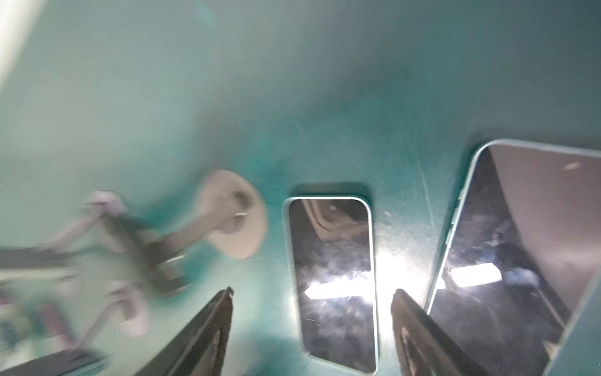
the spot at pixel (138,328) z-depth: 32.3 centimeters
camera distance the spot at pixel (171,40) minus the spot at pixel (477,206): 7.8 centimeters
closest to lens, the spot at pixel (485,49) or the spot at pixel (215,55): the spot at pixel (485,49)
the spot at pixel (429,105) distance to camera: 14.2 centimeters
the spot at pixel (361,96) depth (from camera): 15.7 centimeters
